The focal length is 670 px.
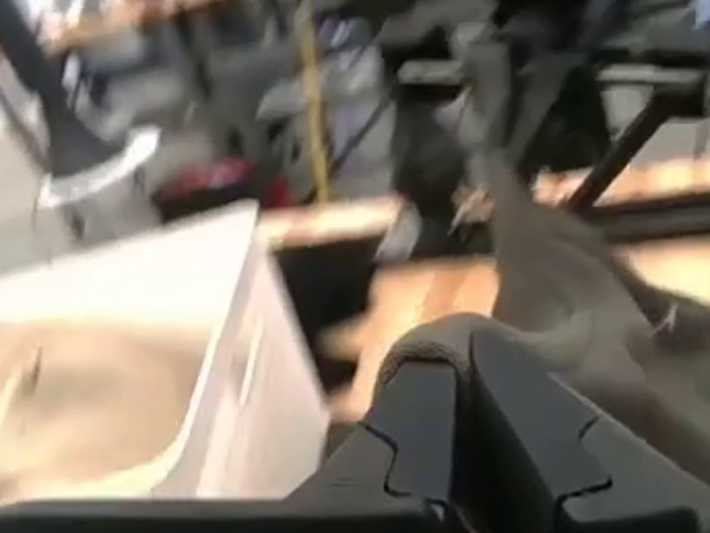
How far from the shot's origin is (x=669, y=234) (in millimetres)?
707

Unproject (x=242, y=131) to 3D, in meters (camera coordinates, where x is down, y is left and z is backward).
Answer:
(-0.656, 0.539, -3.256)

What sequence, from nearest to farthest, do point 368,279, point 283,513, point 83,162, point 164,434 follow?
1. point 283,513
2. point 164,434
3. point 368,279
4. point 83,162

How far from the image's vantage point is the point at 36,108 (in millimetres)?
2125

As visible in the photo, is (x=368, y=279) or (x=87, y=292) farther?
(x=368, y=279)

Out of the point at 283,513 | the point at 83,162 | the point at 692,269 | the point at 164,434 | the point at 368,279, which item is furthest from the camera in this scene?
the point at 83,162

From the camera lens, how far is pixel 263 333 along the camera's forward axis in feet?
1.720

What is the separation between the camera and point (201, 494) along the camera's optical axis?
0.360 meters

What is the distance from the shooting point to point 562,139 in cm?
37.3

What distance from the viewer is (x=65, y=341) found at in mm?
573

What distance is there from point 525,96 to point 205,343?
391mm

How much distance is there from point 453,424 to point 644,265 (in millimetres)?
677

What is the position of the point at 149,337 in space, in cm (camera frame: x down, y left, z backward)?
(6.6, 18.9, -62.8)

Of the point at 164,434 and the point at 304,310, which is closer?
the point at 164,434

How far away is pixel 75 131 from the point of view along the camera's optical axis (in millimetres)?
2208

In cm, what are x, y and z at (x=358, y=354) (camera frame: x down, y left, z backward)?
(9.5, -0.5, -72.7)

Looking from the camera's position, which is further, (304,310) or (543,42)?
(304,310)

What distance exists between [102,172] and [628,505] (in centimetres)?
241.0

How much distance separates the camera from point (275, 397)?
0.522 m

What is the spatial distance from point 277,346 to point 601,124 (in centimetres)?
31.2

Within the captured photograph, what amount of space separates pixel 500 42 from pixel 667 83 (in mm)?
91

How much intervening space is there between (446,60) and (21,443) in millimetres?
375

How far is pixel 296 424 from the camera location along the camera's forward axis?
55.8 centimetres
